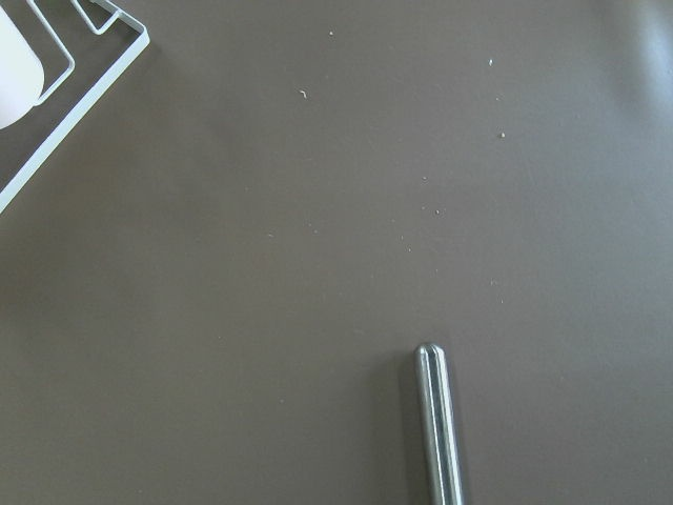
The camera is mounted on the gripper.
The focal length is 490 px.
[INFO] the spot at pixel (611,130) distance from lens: 17.8 inches
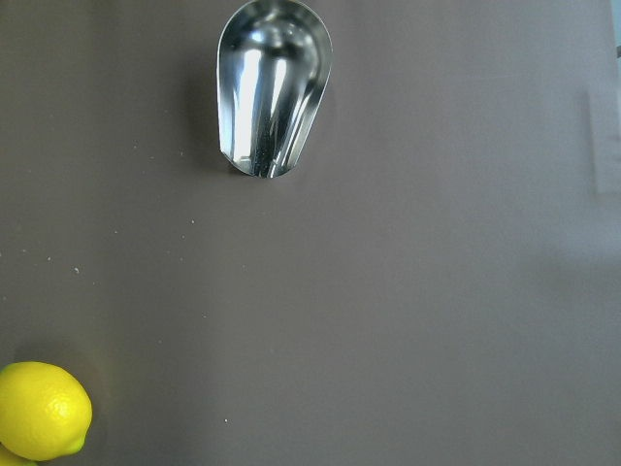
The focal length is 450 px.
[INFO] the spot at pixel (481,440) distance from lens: 15.8 inches
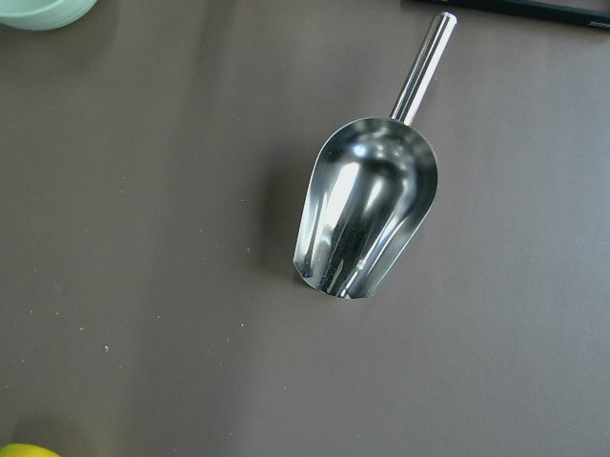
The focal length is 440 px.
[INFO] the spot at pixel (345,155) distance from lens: 14.0 inches
